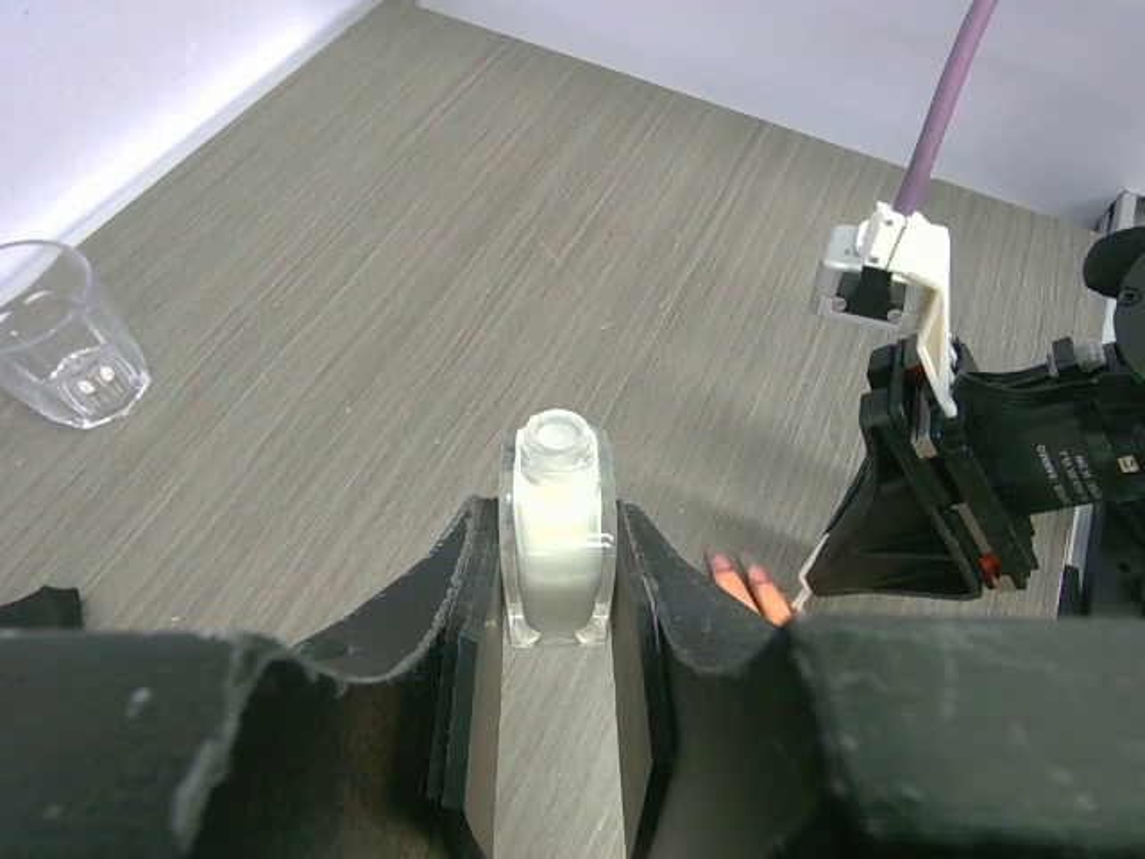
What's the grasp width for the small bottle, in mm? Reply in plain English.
Best guess: 19 mm.

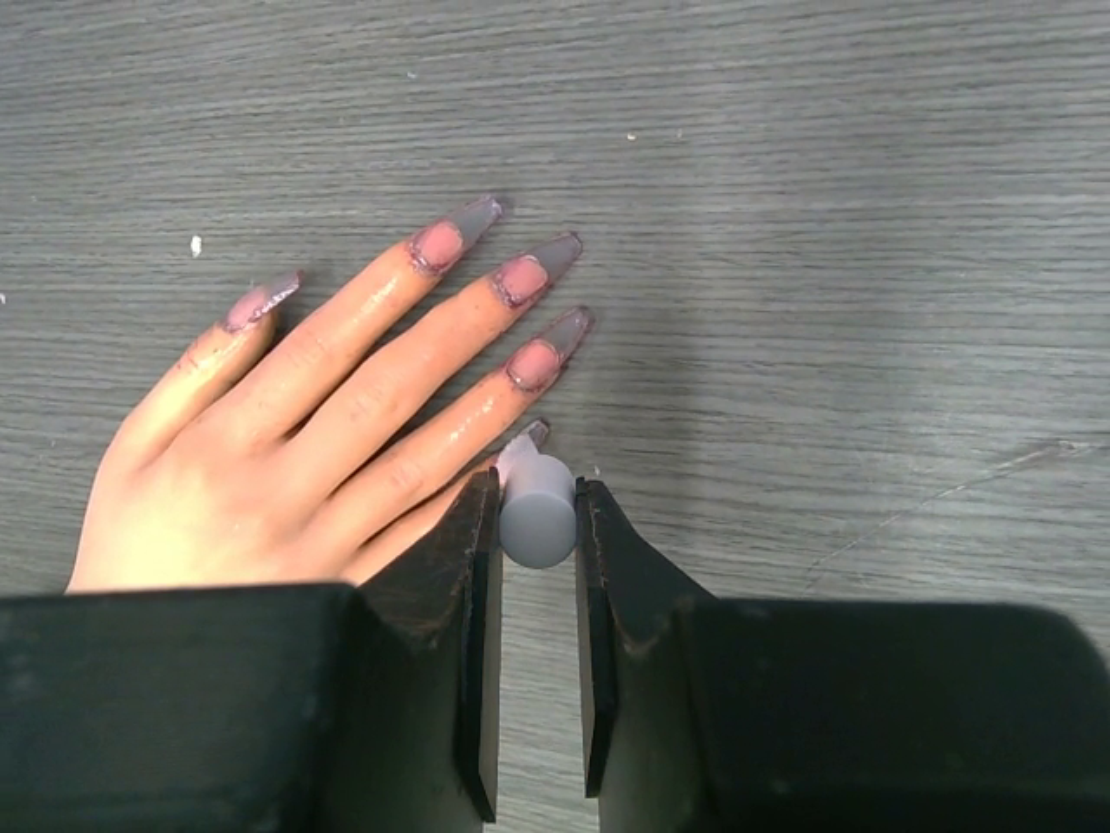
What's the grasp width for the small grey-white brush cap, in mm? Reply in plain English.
Best guess: 13 mm.

